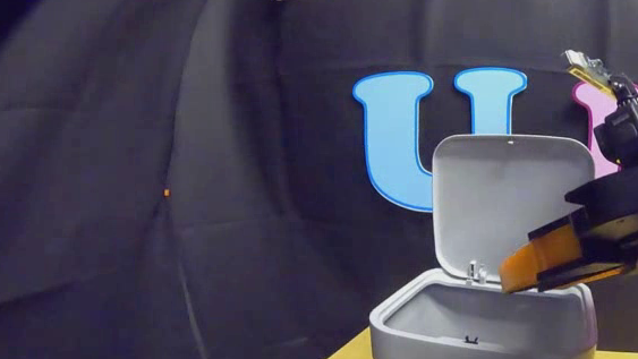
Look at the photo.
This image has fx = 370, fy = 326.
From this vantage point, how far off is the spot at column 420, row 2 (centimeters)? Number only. 63.2
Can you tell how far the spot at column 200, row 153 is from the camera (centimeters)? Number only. 75.6
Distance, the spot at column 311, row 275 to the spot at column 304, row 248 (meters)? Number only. 0.076
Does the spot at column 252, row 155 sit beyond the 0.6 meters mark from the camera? yes
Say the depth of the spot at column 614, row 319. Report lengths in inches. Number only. 18.6
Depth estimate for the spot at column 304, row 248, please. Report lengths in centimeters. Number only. 82.2
